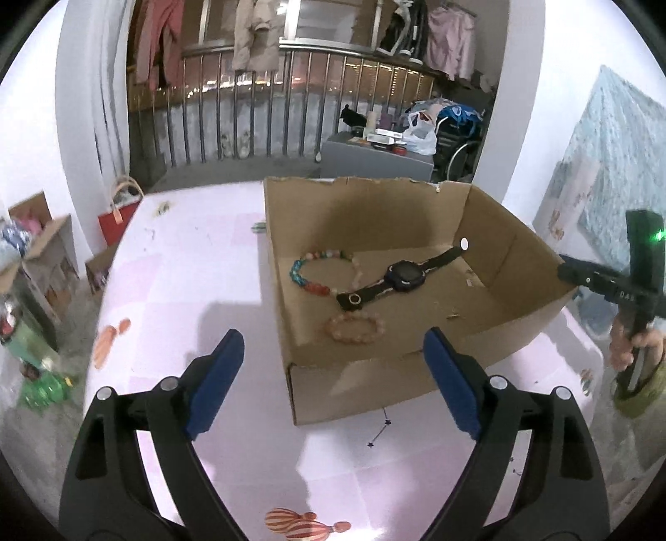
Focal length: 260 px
Operator: What's the depth of the open cardboard box near 366,385 in this frame? Report lengths in cm. Reply in plain English.
Robot: In camera coordinates, the open cardboard box near 366,385 has a depth of 14 centimeters.
Operator: Tell me how far into the scene the pink table near 187,300 sits, measured from the camera. Report lengths in cm. Reply in plain English.
Robot: The camera is separated from the pink table near 187,300 by 26 centimeters.
Operator: Tell me how far it is between the black watch near 404,275 and the metal railing near 250,125. Report lengths in cm. Reply in plain English.
Robot: The black watch near 404,275 and the metal railing near 250,125 are 207 centimeters apart.
Operator: Does the black watch near 404,275 lie beyond 60 centimeters of the camera? True or false?
Robot: False
Operator: Give me the depth of the surface at 236,280. Report lengths in cm. Reply in plain English.
Robot: By my estimate, the surface at 236,280 is 29 centimeters from the camera.
Operator: which is deeper the grey cabinet near 375,160 or the metal railing near 250,125
Reply in plain English.
Robot: Of the pair the grey cabinet near 375,160 and the metal railing near 250,125, the one farther out is the metal railing.
